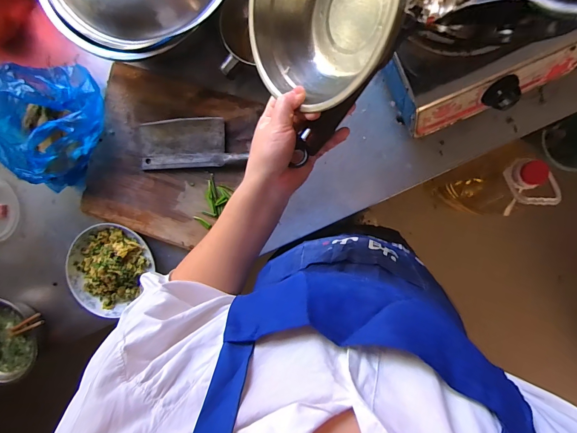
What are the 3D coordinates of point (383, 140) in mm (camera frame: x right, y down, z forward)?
(179, -143, 632)

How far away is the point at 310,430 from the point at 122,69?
69.5cm

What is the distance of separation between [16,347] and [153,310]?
645 mm

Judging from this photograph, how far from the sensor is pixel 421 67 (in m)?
0.529

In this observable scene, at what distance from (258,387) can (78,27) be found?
61.4cm

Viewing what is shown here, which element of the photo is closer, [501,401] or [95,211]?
[501,401]

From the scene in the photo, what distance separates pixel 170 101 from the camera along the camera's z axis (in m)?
0.613

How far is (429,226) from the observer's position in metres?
1.423

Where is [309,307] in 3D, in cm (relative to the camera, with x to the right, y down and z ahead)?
(1.6, 7.0, 25.3)

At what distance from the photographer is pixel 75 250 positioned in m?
0.651

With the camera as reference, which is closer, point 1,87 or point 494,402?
point 494,402

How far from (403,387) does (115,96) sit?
683mm

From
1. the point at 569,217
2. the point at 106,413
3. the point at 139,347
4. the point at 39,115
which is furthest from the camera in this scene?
the point at 569,217

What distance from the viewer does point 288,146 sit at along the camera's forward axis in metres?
0.345

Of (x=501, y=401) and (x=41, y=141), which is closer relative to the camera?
(x=501, y=401)

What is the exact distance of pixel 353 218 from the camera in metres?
1.341

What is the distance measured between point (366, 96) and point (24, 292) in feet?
2.866

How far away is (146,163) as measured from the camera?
0.627 metres

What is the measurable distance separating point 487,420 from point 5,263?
922 mm

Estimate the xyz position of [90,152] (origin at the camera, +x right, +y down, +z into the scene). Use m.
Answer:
(-0.398, -0.128, 0.624)

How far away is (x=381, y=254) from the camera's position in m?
0.531

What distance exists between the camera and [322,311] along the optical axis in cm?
25.4

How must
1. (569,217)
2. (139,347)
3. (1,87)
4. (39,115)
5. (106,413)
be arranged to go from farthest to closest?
(569,217)
(39,115)
(1,87)
(139,347)
(106,413)
